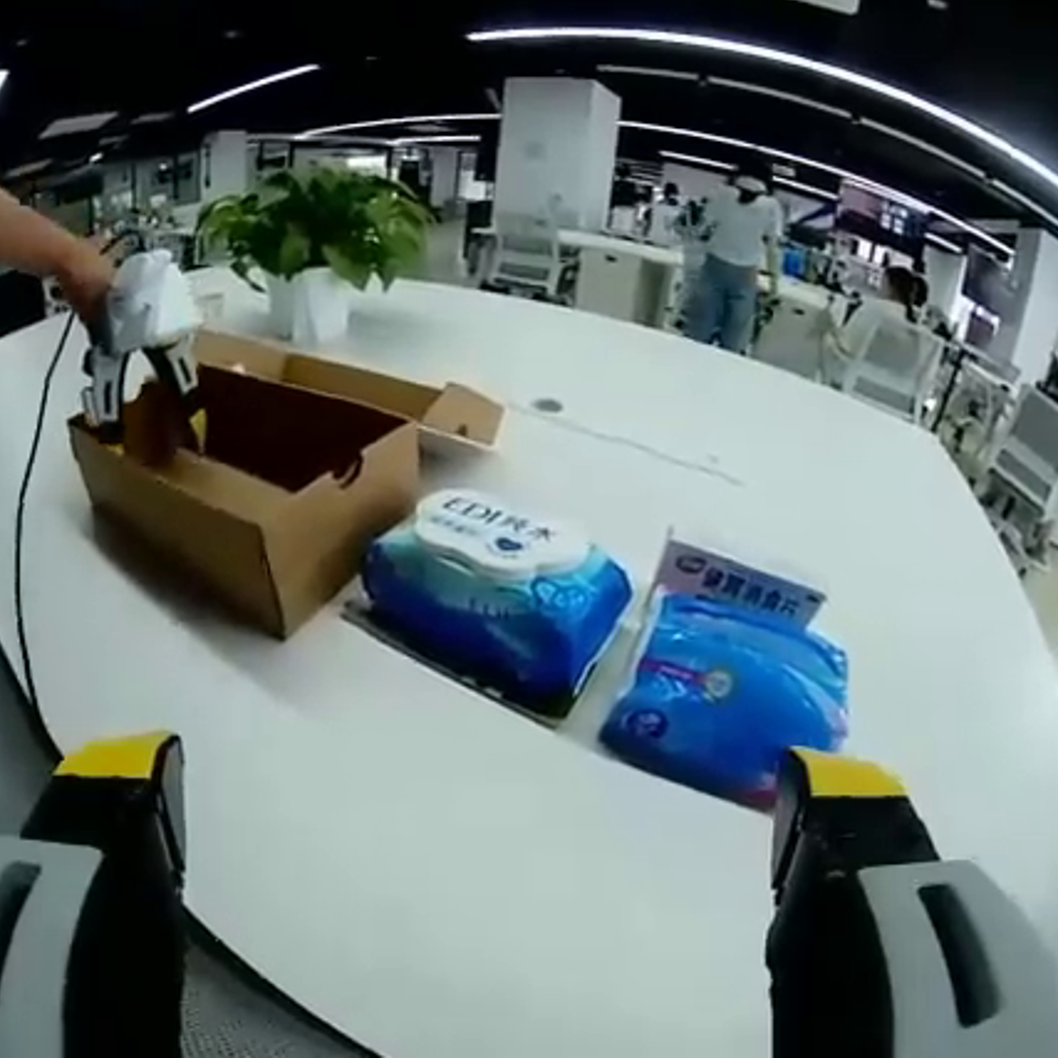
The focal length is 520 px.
If a finger tracing straight across the picture must touch the potted plant at pixel 325,229 before the wipes pack at pixel 491,588, does it start from the right or left?
Answer:
left
Reading the photo as a north-up map, which of the potted plant at pixel 325,229 or the wipes pack at pixel 491,588 would you reach first when walking in from its northern edge?
Answer:
the potted plant
In the OpenGL convention, where the camera looks down the negative z axis, which object has the more negative z value, the wipes pack at pixel 491,588 or the potted plant at pixel 325,229?
Answer:
the potted plant
Which side of the image, left or right, is farther from the potted plant at pixel 325,229?
Answer:
right
